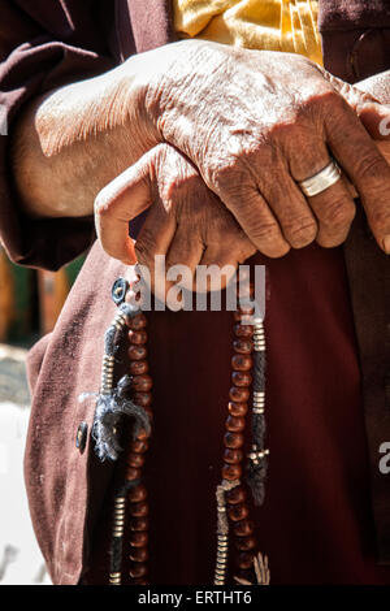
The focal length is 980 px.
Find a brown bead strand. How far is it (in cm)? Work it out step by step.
Location: (139, 454)
Edges: (139, 313), (139, 584)
Size in the image = 584 - 313 = 271 px
Actual size ≈ 15.3 cm
Distance from the camera = focal length * actual size / size in the image = 980 * 15.3 / 271 = 55.3 cm
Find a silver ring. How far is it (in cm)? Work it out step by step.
Location: (321, 180)
Edges: (303, 191), (338, 168)
Size in the image = sqrt((338 - 303)^2 + (191 - 168)^2) = 42 px
Actual size ≈ 2.0 cm
Distance from the camera = focal length * actual size / size in the image = 980 * 2.0 / 42 = 46.7 cm
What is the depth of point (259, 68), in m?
0.467
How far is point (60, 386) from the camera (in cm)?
60.3
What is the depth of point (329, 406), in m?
0.540
